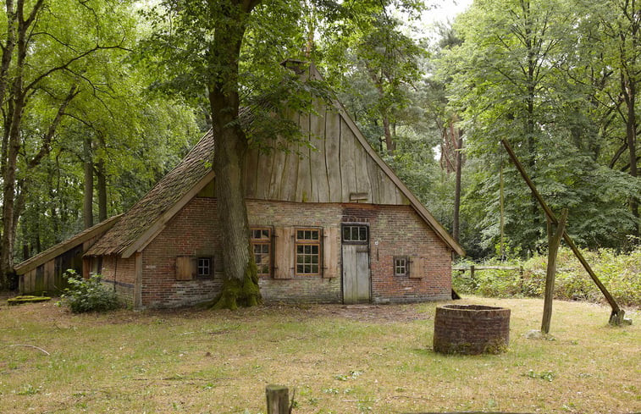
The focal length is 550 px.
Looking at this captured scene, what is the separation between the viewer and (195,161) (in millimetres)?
17953

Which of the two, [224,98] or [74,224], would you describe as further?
[74,224]

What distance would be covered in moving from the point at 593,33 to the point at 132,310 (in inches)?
851

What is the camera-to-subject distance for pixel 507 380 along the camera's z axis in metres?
7.07

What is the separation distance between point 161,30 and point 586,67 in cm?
1891

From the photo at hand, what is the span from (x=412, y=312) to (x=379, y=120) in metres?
16.6

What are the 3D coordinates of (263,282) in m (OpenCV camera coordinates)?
(-1.61, 2.14, 15.55)

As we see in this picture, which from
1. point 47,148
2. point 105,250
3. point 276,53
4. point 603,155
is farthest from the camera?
point 603,155

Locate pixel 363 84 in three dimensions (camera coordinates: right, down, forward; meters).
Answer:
(2.04, -5.81, 25.88)

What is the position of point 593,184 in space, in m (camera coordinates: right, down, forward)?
(11.51, -0.93, 23.08)

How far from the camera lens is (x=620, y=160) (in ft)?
91.8

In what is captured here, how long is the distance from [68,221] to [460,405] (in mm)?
32541

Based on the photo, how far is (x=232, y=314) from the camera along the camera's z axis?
13094 millimetres

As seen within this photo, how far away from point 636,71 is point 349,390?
22338mm

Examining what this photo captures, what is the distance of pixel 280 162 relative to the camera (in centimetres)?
1587

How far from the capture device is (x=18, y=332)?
11.6 meters

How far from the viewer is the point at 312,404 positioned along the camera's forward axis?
6.08 m

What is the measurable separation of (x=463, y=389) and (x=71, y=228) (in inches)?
1131

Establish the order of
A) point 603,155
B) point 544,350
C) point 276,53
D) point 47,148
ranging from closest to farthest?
1. point 544,350
2. point 276,53
3. point 47,148
4. point 603,155

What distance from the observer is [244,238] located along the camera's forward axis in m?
14.2

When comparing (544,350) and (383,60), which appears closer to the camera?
(544,350)

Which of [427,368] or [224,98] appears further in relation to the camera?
[224,98]

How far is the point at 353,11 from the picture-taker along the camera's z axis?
47.6 ft
